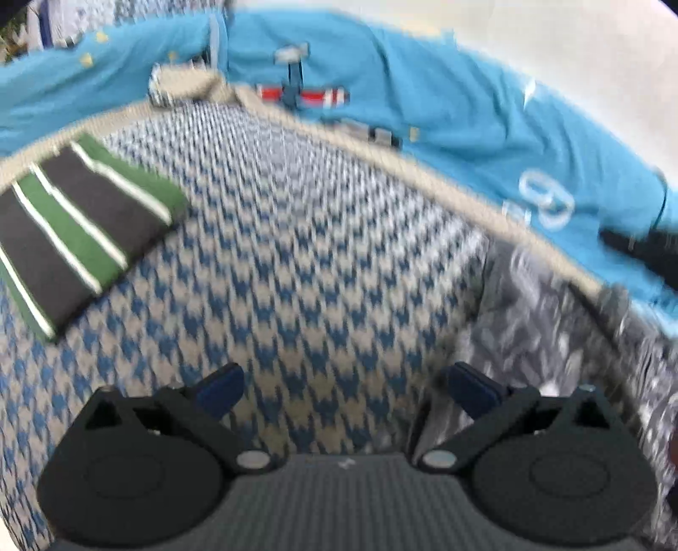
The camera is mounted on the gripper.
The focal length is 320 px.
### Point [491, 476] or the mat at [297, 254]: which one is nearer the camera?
point [491, 476]

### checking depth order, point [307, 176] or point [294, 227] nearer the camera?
point [294, 227]

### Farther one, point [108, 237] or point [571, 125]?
point [571, 125]

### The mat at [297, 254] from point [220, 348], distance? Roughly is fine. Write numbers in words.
ninety-six millimetres

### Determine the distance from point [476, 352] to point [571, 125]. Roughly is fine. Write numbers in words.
two hundred ninety-five millimetres

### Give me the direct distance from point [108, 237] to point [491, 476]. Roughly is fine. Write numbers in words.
two hundred sixty-three millimetres

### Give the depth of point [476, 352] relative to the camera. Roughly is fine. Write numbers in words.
one hundred seventy millimetres

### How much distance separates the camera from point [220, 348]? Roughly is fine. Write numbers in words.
one hundred eighty-seven millimetres

